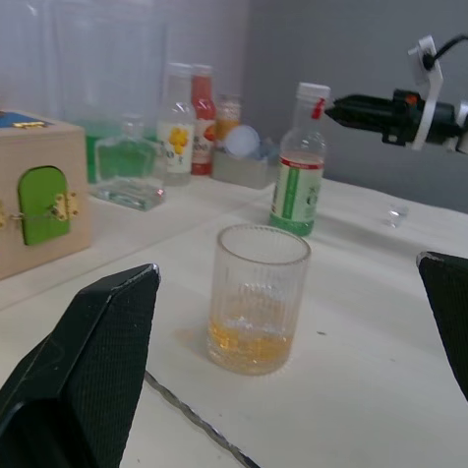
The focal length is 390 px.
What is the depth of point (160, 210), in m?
0.55
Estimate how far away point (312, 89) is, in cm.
47.1
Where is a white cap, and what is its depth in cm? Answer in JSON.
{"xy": [307, 90], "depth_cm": 47.4}
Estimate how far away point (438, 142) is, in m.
0.45
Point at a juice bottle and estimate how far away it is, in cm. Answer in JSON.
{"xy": [202, 73], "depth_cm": 68.9}
